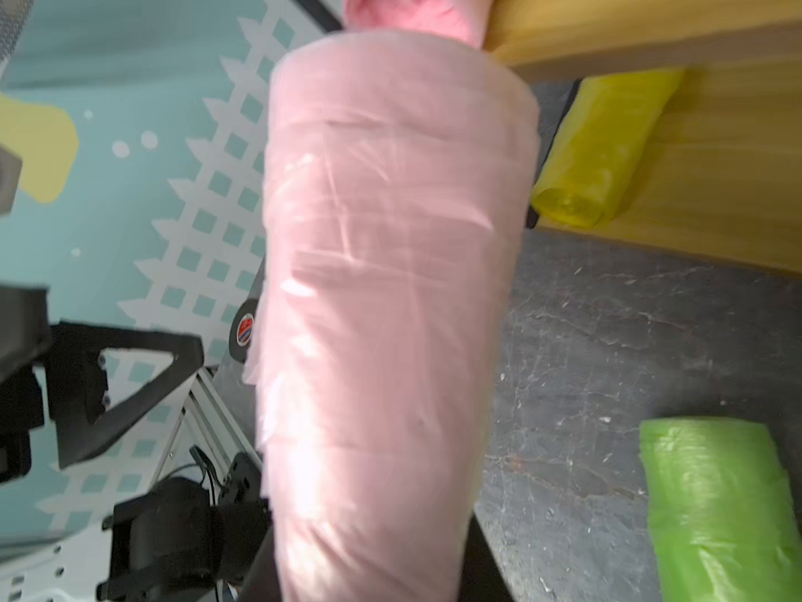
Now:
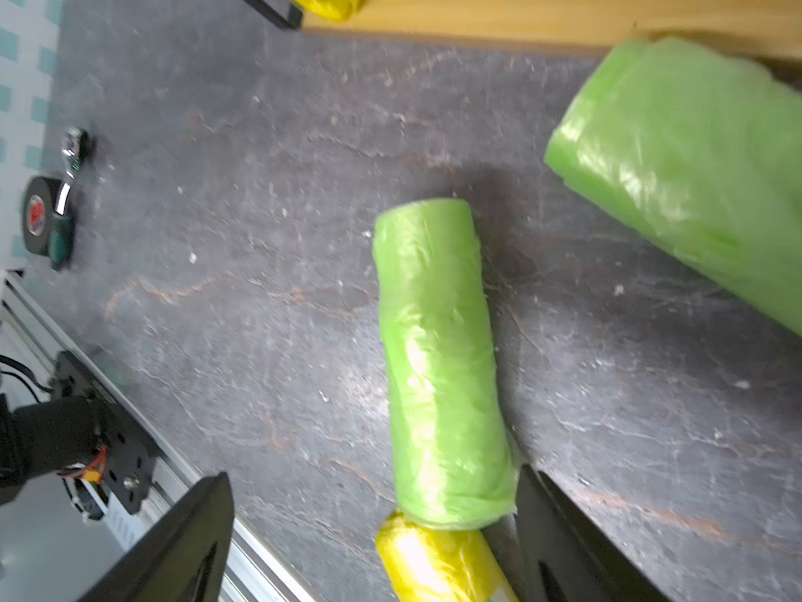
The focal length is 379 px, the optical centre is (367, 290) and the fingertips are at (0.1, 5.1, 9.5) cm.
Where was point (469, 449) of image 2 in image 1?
out of view
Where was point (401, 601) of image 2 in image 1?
out of view
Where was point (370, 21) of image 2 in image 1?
[613, 231]
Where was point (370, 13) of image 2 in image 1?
[613, 225]
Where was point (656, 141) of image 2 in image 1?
out of view
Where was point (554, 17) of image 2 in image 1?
out of view
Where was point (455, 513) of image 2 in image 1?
out of view
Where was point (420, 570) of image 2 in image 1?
out of view
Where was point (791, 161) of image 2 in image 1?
out of view
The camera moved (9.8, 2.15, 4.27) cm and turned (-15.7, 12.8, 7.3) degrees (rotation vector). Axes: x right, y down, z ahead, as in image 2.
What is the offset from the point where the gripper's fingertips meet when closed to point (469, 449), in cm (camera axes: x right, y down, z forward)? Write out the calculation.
Match in image 1: out of view, so can't triangulate
Depth by eye ≈ 16.0 cm
Right of the camera ≈ 4.3 cm
Down from the camera ≈ 6.2 cm
From the fingertips = (right, down, depth) − fingertips = (4.3, 6.2, 16.0) − (0.1, 5.1, 9.5) = (4.2, 1.1, 6.5) cm
Between the fingers? no
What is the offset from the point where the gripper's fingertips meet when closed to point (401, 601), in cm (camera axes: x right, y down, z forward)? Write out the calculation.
Match in image 1: out of view, so can't triangulate
Depth by eye ≈ 17.8 cm
Right of the camera ≈ 1.6 cm
Down from the camera ≈ 13.6 cm
From the fingertips = (right, down, depth) − fingertips = (1.6, 13.6, 17.8) − (0.1, 5.1, 9.5) = (1.5, 8.5, 8.3) cm
Between the fingers? no
